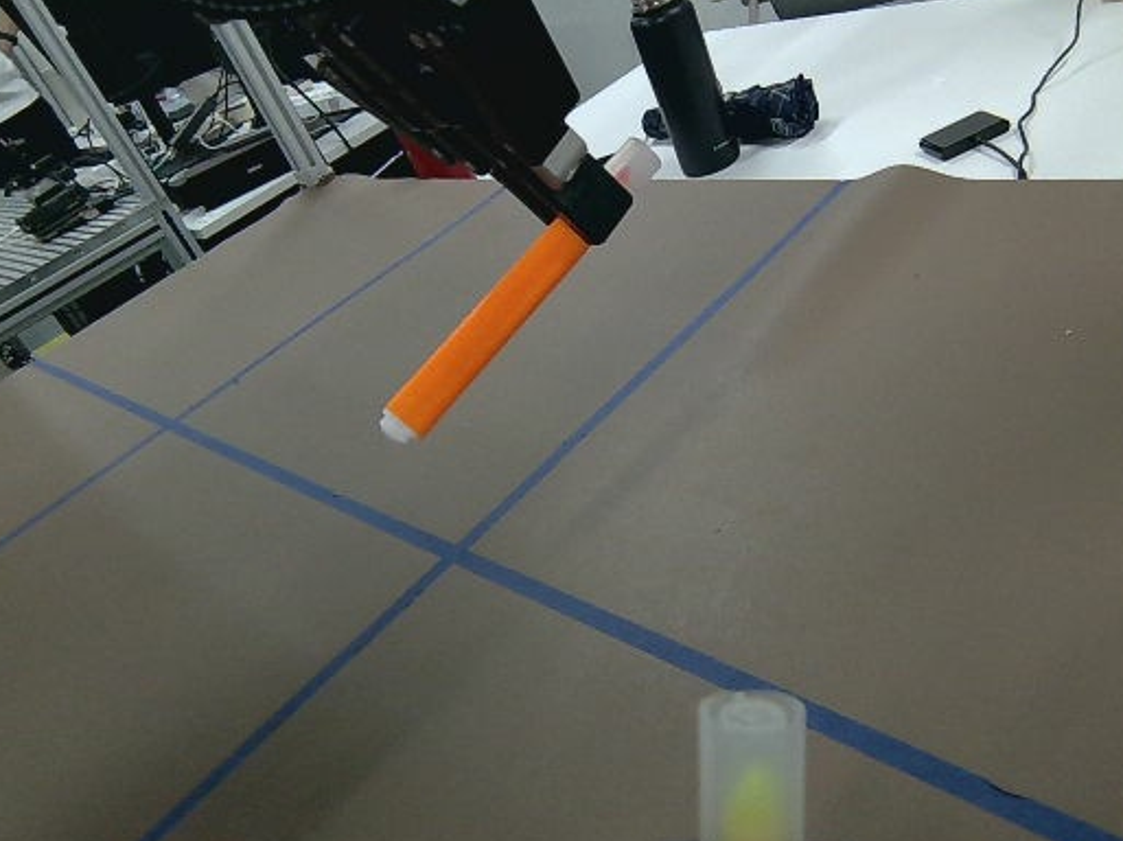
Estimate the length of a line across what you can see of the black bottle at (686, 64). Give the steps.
Actual size ≈ 6.6 cm
Opposite edges: (649, 77), (708, 58)
Apparent size = sqrt((708 - 649)^2 + (77 - 58)^2) = 62 px
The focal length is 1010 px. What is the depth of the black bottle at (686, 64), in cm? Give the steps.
Distance = focal length * actual size / apparent size = 1010 * 6.6 / 62 = 107.5 cm
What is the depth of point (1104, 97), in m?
0.954
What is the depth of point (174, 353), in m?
0.956
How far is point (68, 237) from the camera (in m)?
1.787
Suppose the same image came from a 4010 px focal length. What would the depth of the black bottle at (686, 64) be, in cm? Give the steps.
Distance = focal length * actual size / apparent size = 4010 * 6.6 / 62 = 426.9 cm
